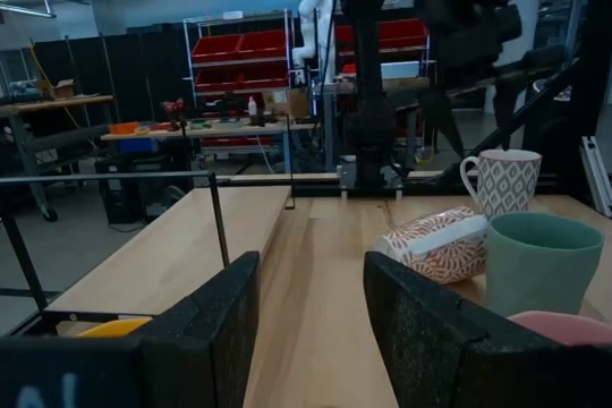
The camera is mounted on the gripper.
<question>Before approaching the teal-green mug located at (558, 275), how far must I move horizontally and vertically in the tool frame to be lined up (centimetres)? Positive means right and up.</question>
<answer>(22.0, -10.3)</answer>
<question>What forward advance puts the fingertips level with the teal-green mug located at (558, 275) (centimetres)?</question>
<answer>17.3</answer>
